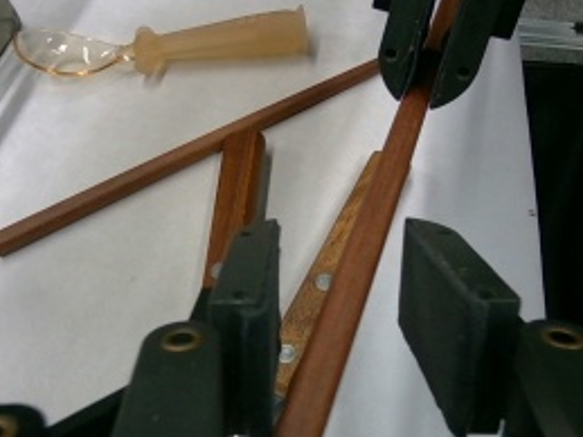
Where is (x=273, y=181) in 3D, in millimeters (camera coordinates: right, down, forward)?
(-7, -15, 195)

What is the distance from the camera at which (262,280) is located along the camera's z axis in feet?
0.26

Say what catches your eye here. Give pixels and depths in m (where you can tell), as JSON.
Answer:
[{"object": "reddish wooden chopstick", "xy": [365, 260], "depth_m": 0.095}, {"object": "clear plastic spoon", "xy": [196, 43]}, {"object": "riveted wooden knife handle", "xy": [320, 282]}]

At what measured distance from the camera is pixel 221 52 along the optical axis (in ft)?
0.73

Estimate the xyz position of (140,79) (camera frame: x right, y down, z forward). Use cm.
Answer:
(-6.9, -6.3, 22.5)

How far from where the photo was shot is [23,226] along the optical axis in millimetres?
180

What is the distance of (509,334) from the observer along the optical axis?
0.07 m

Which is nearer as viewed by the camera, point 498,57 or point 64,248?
point 64,248

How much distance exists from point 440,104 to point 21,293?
5.97 inches

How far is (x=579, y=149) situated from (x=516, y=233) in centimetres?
10.1

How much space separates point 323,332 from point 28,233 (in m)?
0.14

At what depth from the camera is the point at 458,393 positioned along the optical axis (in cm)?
7.6

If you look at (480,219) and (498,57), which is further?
(498,57)

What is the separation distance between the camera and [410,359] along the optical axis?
6.19 inches

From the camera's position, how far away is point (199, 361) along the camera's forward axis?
65 millimetres

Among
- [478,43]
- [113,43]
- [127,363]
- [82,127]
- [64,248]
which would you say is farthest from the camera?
[113,43]

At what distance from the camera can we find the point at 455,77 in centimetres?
11.4

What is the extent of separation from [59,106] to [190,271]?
0.10 m
